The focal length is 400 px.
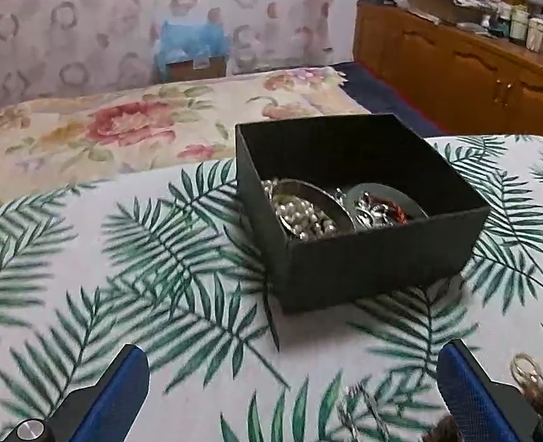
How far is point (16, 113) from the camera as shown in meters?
1.086

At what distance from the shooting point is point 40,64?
1.640 m

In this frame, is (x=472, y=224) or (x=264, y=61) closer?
(x=472, y=224)

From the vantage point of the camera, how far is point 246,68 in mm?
2070

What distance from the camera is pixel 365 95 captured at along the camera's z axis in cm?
128.7

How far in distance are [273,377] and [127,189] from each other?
0.637 feet

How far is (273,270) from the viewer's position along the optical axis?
220 mm

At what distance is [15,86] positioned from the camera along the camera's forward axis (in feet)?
5.378

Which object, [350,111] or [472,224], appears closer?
[472,224]

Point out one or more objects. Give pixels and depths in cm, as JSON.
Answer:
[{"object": "black open box", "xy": [362, 214], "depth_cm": 26.4}, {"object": "leaf-print cloth", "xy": [193, 291], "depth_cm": 22.8}, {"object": "floral bed", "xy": [141, 124], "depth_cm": 107.3}]

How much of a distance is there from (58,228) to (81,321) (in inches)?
3.76

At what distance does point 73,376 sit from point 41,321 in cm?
4.8

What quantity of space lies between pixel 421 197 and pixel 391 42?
6.356 ft

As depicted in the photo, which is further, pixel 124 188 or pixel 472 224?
pixel 124 188

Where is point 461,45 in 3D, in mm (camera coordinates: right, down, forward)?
(813, -773, 1450)

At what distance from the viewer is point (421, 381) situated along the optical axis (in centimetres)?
18.2

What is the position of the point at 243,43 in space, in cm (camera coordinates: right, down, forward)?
(-16.3, -96.3, 198.7)

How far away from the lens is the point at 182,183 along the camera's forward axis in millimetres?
309
